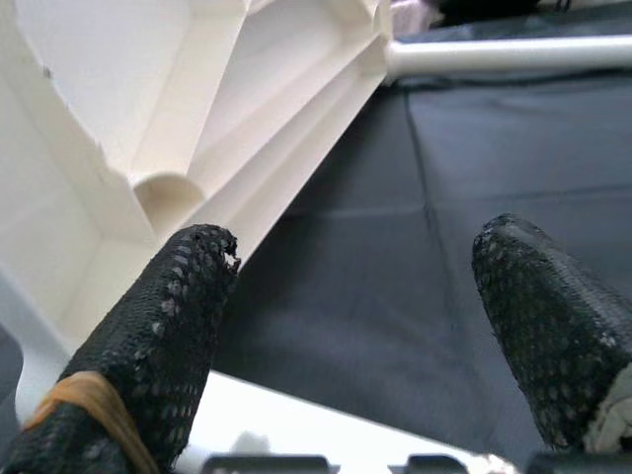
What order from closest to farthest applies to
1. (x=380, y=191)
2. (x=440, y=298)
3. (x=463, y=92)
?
1. (x=440, y=298)
2. (x=380, y=191)
3. (x=463, y=92)

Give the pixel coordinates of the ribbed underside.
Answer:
(149, 118)

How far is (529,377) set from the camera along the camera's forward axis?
0.07 metres

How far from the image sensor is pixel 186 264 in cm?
7.5

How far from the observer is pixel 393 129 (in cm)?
41.8

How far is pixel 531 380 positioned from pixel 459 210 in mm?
231

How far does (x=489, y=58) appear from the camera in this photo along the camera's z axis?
1.574ft

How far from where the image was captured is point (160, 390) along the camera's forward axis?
6.1cm

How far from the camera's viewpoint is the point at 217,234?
94 mm

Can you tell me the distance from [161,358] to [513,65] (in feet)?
1.76

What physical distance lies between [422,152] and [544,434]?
1.066 ft

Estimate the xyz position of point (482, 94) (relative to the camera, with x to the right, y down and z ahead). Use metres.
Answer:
(0.187, -0.157, 0.453)

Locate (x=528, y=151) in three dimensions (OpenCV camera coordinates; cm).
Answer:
(17.9, -6.9, 33.9)

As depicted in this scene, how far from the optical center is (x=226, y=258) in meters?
0.09

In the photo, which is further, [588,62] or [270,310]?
[588,62]

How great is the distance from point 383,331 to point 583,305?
157mm

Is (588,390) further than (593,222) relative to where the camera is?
No

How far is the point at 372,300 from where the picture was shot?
0.768 feet
